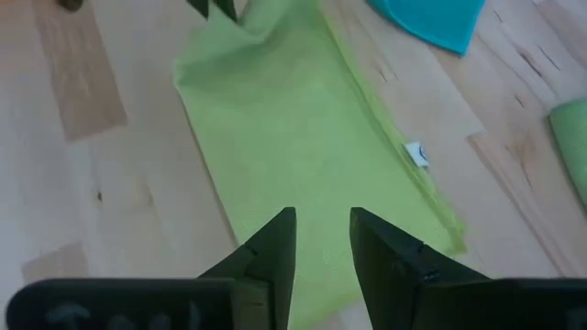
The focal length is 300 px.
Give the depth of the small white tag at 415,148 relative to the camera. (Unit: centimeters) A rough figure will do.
Approximately 23 cm.
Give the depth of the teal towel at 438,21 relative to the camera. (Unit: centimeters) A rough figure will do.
Approximately 28 cm.
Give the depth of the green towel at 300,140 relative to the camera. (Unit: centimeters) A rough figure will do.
Approximately 23 cm.
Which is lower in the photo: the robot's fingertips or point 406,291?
Point 406,291 is lower in the photo.
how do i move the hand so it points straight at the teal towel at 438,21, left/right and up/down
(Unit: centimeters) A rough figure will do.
Go 12 cm right and 9 cm up.
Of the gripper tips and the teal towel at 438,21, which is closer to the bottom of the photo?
The gripper tips are nearer the bottom of the photo than the teal towel at 438,21.
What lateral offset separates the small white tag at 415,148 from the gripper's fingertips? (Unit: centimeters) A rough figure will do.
Close to 8 cm right.
